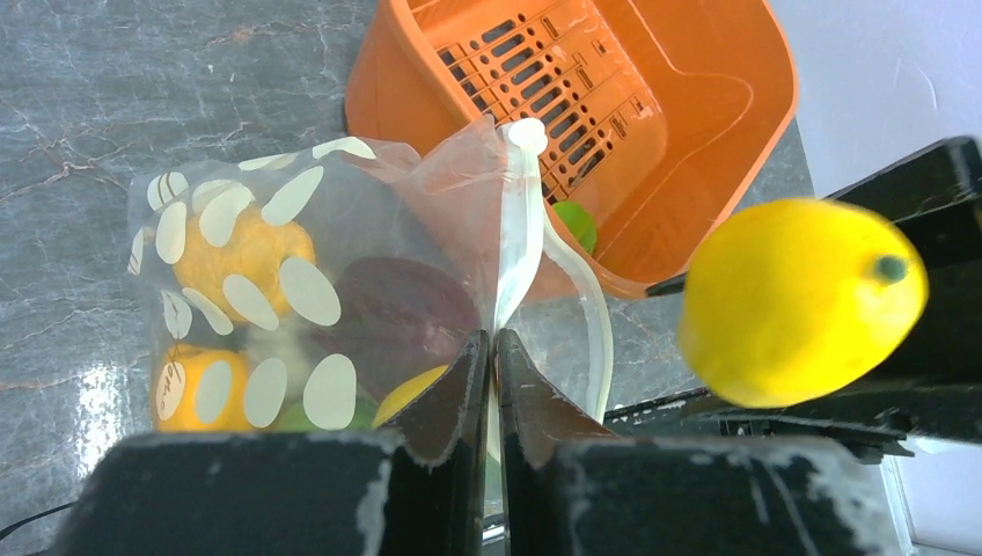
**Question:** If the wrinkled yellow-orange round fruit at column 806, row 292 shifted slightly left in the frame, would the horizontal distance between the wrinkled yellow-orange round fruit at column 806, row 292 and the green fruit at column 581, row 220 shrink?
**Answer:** yes

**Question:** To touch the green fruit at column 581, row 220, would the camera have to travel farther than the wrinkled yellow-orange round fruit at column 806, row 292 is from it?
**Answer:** yes

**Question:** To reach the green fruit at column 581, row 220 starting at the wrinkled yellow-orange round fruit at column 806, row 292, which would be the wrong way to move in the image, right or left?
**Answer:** right

